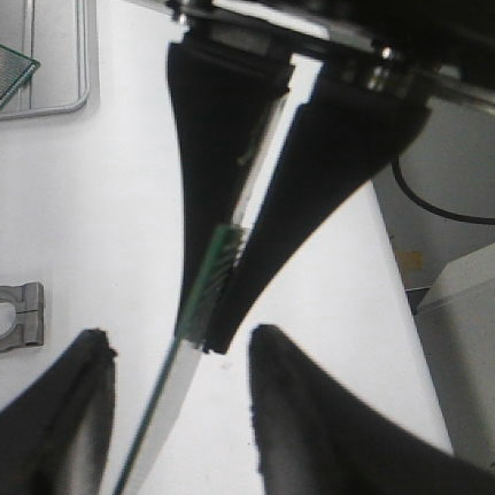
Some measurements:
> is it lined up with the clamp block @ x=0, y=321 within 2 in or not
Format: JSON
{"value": false}
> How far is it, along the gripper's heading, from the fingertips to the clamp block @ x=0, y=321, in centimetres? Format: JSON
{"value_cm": 21}
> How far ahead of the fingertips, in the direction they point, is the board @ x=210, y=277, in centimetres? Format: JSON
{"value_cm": 2}
